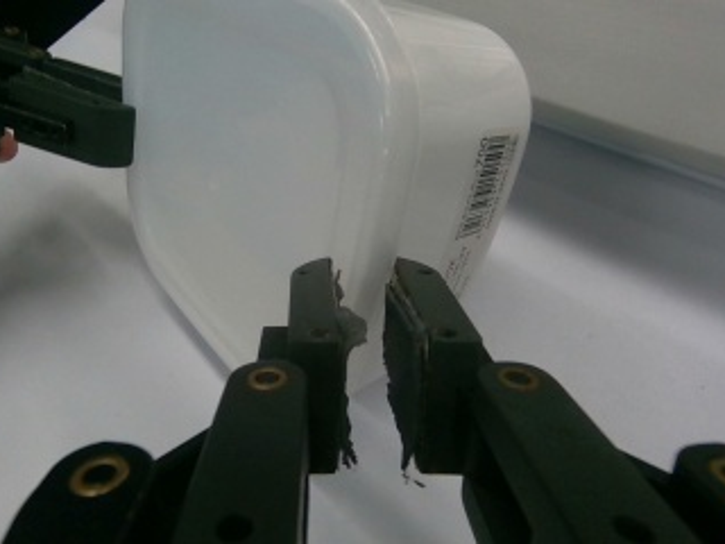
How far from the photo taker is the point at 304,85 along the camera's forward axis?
10.4cm

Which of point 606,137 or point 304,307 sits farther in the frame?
point 606,137

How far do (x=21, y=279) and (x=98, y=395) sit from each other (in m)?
0.102

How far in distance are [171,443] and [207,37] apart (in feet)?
0.488

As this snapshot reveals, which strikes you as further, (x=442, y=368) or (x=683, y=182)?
(x=683, y=182)

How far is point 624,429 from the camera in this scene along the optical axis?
15.4 centimetres

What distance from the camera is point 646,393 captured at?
6.19 inches

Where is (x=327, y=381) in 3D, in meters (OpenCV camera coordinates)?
(-0.005, 0.017, 0.075)

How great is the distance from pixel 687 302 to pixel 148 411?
20.2 cm

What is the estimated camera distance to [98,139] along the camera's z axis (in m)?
0.164

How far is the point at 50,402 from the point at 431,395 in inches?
8.27

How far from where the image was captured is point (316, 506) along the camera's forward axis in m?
0.165

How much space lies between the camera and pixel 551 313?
176 millimetres

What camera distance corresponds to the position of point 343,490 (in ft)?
0.543

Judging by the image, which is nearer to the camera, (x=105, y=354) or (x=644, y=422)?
(x=644, y=422)

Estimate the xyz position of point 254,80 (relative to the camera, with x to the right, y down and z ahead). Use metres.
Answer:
(-0.027, -0.048, 0.121)

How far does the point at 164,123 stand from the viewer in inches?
6.56
